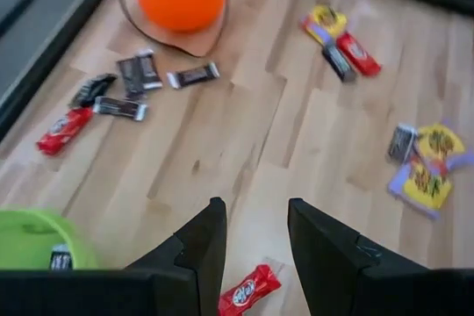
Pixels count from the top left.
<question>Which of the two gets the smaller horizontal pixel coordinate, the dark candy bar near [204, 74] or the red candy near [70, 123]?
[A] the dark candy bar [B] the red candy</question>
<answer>B</answer>
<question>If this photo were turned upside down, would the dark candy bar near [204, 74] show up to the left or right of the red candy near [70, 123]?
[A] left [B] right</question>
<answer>A</answer>
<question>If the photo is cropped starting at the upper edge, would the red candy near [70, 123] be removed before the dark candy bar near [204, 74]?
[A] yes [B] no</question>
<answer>B</answer>
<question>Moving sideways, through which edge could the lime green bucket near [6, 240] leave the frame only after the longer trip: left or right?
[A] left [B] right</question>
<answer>B</answer>
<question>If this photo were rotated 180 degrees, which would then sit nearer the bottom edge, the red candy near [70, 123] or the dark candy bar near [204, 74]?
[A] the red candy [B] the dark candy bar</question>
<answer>B</answer>
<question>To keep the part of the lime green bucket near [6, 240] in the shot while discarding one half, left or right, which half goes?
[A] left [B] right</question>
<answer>B</answer>
